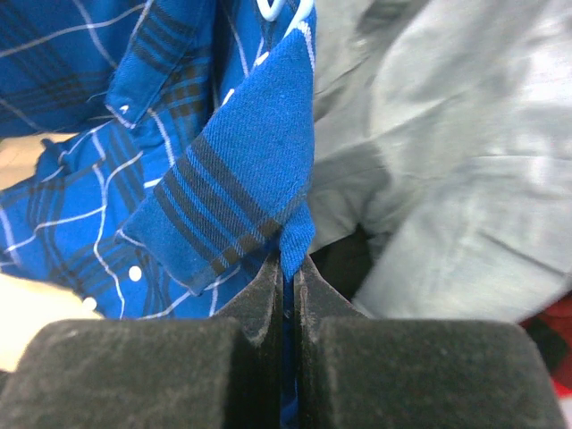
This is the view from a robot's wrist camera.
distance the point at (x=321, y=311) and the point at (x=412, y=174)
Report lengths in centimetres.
19.3
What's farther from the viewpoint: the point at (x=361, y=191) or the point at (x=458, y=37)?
point at (x=361, y=191)
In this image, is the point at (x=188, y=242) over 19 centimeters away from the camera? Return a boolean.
False
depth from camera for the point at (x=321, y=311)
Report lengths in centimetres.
8.2
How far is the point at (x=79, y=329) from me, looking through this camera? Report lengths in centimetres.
3.4
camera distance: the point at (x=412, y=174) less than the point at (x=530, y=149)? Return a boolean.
False
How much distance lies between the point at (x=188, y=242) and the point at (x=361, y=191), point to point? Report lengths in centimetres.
19.3
